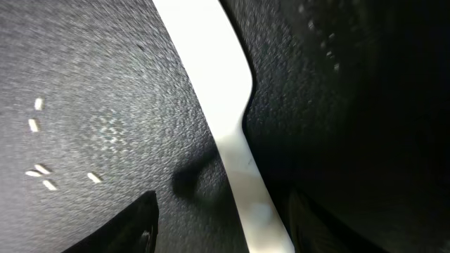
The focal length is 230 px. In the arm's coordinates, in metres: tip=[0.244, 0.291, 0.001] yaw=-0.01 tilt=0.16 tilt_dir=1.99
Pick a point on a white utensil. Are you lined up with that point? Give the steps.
White utensil: pixel (195, 21)
Going straight down, the gripper lands at: (223, 197)
Error right in the image ≈ -0.011 m
Error up in the image ≈ 0.073 m
Image right, in the arm's axes = (cos(yaw), sin(yaw)) = (cos(-0.01), sin(-0.01)) = (1.000, -0.010)
Image up, in the arm's axes = (-sin(yaw), cos(yaw)) = (0.010, 1.000)
Move = error right × image right + error up × image up = -0.011 × (1.000, -0.010) + 0.073 × (0.010, 1.000) = (-0.010, 0.073) m
Target = tip + move = (0.244, 0.291) + (-0.010, 0.073) = (0.234, 0.364) m
Length of the move = √((-0.010)² + 0.073²) = 0.074 m
Lined up (within 0.02 m)? 0.074 ≥ 0.02, so no
